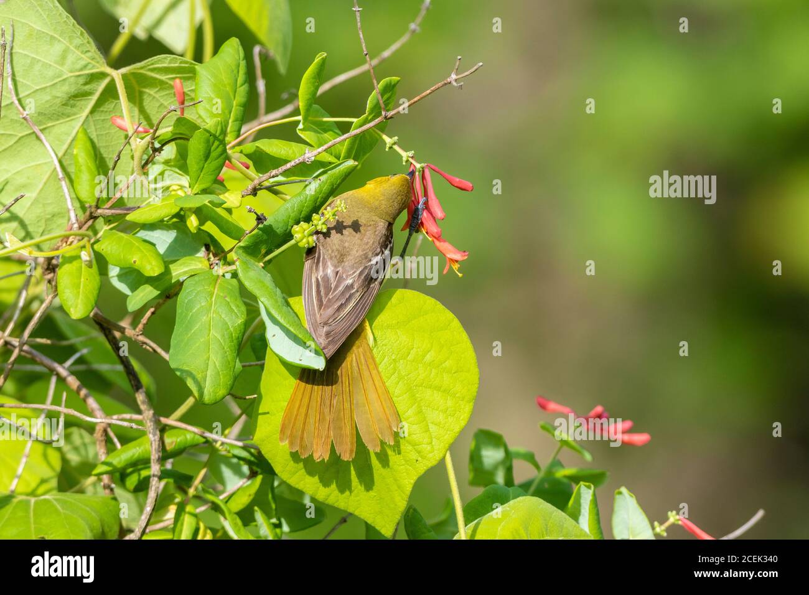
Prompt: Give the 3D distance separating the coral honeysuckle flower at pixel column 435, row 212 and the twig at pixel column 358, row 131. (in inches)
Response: approx 4.4 in

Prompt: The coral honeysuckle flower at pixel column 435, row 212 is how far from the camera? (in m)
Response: 0.695 m, roughly.

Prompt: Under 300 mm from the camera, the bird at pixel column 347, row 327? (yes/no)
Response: No.

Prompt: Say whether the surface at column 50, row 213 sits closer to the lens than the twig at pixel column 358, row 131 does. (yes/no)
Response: No.

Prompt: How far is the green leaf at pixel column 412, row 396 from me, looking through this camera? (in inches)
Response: Close to 25.9 in.

